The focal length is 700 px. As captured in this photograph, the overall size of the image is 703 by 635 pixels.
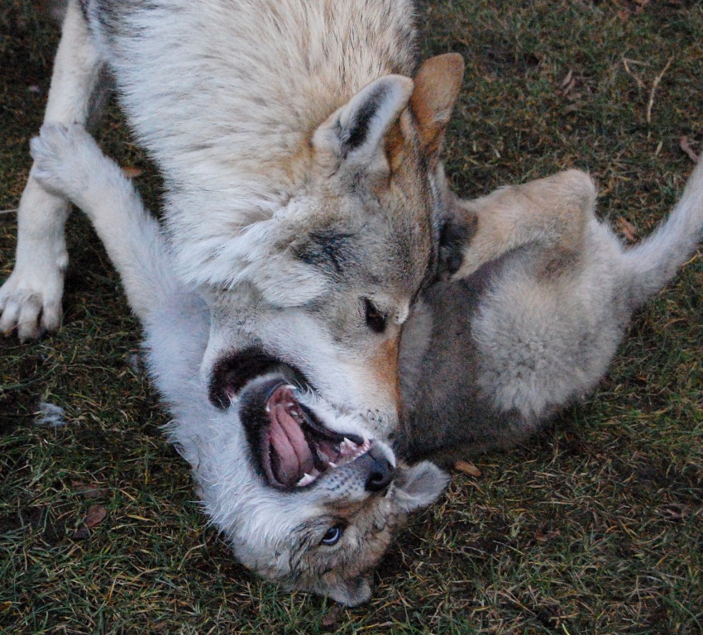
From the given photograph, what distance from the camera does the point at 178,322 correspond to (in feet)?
10.3

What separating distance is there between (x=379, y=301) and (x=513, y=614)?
1493 mm

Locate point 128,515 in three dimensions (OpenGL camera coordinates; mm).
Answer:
(-937, -833, -2961)

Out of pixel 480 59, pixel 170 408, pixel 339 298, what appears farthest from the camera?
pixel 480 59

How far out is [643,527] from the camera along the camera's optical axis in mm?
3264

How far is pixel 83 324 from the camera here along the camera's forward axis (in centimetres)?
342

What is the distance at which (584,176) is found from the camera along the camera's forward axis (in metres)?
3.51

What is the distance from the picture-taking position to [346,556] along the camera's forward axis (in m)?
2.77

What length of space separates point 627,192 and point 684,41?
1.53 meters

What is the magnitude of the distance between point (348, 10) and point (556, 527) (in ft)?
7.86

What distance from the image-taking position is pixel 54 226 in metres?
3.25

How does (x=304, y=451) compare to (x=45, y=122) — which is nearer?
(x=304, y=451)

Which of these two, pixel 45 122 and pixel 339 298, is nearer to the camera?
pixel 339 298

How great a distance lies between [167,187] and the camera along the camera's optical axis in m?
2.60

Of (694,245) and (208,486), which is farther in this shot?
(694,245)

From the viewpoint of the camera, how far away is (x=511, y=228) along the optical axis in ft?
10.7

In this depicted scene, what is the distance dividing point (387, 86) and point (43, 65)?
3047 mm

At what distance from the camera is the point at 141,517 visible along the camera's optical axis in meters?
2.96

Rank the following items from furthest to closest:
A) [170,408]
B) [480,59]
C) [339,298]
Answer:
[480,59] > [170,408] > [339,298]

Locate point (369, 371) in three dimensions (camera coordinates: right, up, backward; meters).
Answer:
(0.07, -0.20, -2.61)

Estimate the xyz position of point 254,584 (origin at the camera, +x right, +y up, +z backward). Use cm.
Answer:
(-40, -109, -288)

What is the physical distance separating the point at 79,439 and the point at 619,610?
245 cm

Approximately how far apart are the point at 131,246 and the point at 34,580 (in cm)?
145
